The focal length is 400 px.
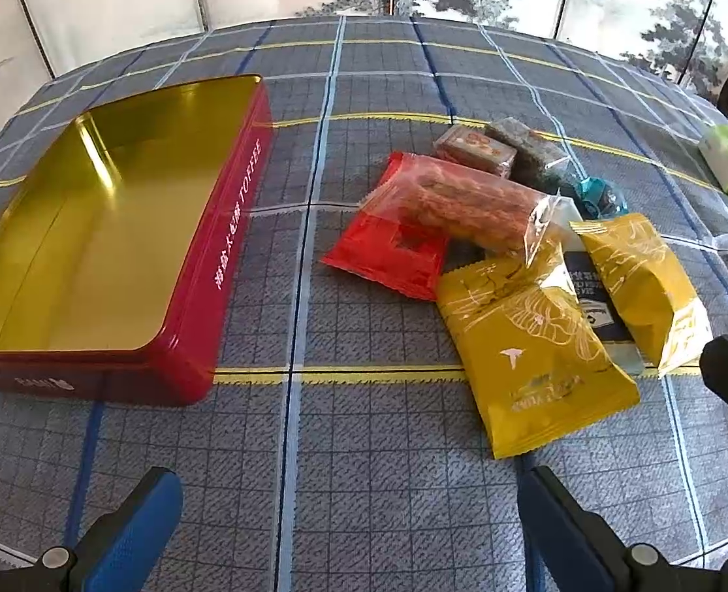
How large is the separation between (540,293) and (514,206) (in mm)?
49

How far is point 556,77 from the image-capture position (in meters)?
0.407

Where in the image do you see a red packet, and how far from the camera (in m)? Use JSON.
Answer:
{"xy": [392, 244], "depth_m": 0.211}

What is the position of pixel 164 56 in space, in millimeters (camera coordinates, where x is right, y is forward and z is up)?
(-279, 456, 359)

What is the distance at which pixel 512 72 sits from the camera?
39.6 cm

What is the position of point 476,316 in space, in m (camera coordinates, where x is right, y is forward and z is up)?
(0.052, 0.181, -0.009)

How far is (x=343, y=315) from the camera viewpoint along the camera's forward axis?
199 millimetres

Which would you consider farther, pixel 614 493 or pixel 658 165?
pixel 658 165

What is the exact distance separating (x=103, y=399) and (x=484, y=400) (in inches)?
7.15

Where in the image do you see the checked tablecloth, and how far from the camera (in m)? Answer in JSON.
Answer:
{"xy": [353, 466], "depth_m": 0.155}

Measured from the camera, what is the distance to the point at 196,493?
0.146 m

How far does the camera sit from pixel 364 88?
13.56 inches

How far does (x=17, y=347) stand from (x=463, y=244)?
0.948 ft

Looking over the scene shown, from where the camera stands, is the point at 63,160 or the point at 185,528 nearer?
the point at 185,528

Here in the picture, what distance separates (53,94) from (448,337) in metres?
0.700

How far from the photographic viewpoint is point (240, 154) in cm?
21.3

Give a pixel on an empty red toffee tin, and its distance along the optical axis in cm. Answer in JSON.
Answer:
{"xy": [111, 237], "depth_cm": 23.9}

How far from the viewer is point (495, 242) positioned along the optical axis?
193 millimetres

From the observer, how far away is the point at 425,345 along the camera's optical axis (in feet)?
0.621
